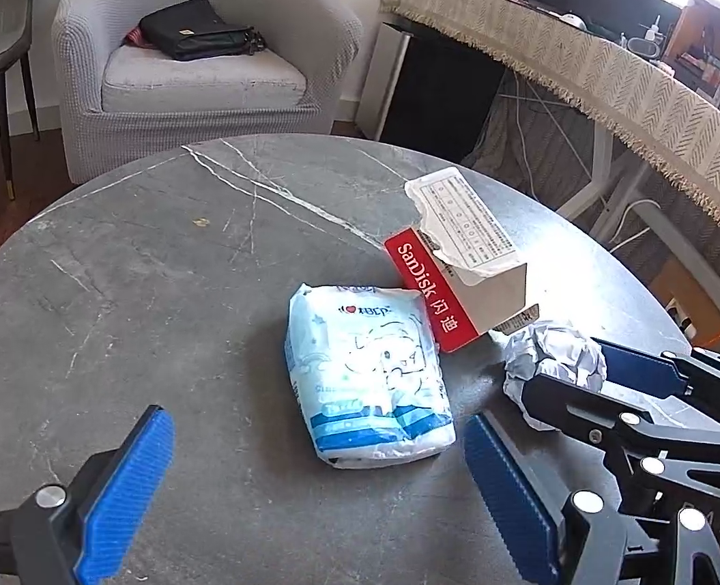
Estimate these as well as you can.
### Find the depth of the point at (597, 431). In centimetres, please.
12.1 cm

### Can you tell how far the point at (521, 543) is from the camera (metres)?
0.074 m

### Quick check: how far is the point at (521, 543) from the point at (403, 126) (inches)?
62.4 in

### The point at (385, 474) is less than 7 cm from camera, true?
no

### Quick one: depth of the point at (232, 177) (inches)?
9.8 in

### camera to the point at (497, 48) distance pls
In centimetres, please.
97.4 cm

